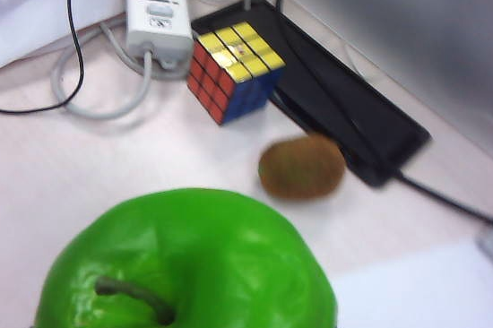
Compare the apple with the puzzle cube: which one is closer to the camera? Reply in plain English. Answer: Depth-wise, of the apple and the puzzle cube, the nearer is the apple.
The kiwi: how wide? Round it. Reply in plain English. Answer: The kiwi measures 7 cm across.
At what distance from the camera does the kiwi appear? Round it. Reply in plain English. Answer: The image puts the kiwi at a depth of 30 cm.
